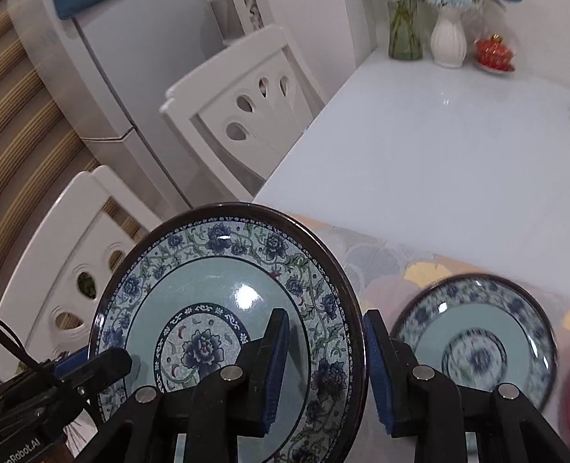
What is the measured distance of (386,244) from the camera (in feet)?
0.998

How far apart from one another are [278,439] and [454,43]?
2.500 feet

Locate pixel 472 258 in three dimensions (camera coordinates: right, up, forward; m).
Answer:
(0.205, -0.028, 0.265)

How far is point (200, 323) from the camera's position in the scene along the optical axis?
147 millimetres

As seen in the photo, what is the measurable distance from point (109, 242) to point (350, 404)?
400 mm

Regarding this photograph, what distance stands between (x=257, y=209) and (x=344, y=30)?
625 mm

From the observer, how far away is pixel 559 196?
0.268m

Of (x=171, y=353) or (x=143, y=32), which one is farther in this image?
(x=143, y=32)

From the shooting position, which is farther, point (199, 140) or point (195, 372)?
point (199, 140)

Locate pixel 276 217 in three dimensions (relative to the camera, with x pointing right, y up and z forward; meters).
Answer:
(-0.004, 0.007, 0.144)

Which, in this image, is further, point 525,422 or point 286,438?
point 286,438

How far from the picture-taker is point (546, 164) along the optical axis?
0.304m

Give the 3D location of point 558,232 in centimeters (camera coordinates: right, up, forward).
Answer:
(34.6, 0.4, 24.1)

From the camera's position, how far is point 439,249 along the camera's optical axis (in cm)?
28.5

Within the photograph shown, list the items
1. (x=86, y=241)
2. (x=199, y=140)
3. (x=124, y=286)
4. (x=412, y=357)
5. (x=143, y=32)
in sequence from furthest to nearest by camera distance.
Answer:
(x=143, y=32) > (x=199, y=140) > (x=86, y=241) > (x=124, y=286) > (x=412, y=357)

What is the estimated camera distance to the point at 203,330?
14.5 centimetres

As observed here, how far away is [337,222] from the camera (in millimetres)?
348

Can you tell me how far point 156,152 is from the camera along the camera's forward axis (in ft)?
2.794

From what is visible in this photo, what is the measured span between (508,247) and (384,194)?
174 millimetres

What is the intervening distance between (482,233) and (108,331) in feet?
1.231

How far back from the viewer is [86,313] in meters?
0.341

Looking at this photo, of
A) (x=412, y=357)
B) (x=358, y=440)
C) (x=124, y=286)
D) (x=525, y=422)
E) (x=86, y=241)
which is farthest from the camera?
(x=86, y=241)

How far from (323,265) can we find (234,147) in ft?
1.402
